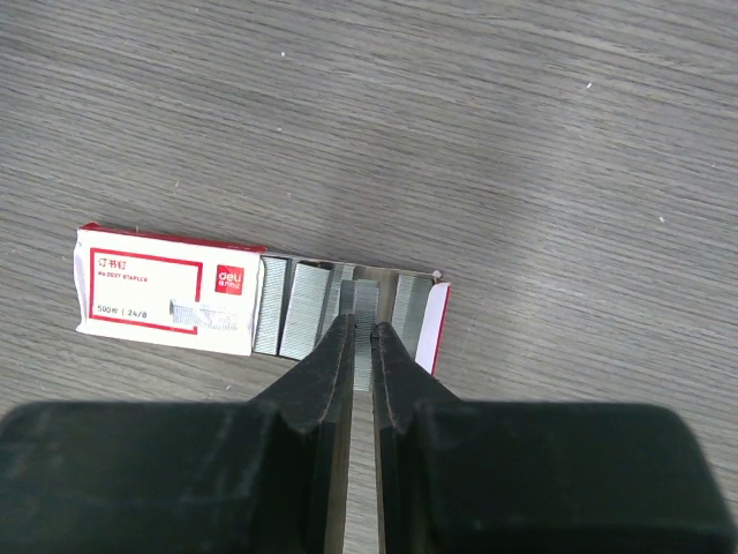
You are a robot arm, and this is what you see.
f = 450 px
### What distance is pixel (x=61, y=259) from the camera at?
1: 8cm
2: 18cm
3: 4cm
2: 18cm

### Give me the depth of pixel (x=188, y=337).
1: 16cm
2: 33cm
1: 16cm

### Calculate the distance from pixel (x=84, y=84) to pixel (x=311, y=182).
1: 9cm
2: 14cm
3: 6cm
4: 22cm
1: 9cm

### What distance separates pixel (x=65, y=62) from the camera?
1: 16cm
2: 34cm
1: 16cm

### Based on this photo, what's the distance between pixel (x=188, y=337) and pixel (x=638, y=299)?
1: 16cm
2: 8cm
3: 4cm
1: 16cm

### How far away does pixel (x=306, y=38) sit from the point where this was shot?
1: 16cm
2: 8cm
1: 16cm

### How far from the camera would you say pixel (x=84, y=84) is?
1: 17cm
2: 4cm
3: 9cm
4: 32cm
1: 17cm

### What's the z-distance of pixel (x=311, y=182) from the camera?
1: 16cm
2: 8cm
1: 16cm

